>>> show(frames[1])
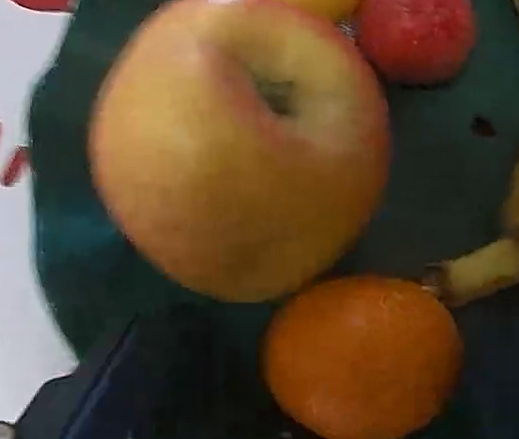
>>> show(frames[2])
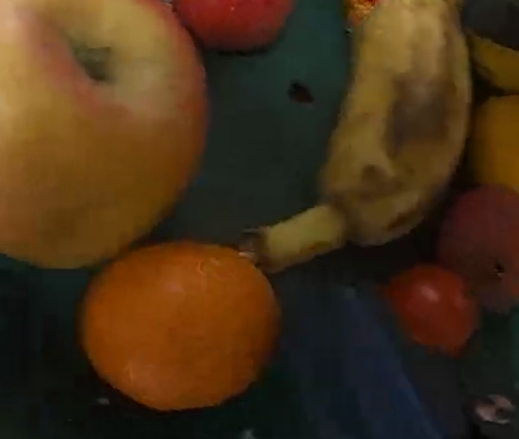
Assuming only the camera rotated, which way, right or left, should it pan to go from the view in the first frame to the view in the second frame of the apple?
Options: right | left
right
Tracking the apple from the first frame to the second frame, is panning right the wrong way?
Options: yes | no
yes
